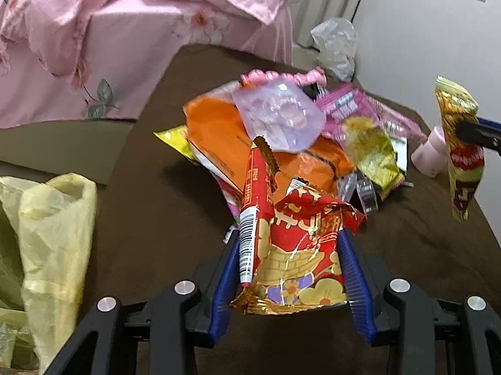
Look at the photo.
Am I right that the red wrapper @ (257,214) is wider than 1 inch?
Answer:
nope
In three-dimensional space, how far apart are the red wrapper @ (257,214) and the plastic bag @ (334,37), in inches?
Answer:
71.9
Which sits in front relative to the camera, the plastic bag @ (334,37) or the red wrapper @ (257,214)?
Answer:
red wrapper
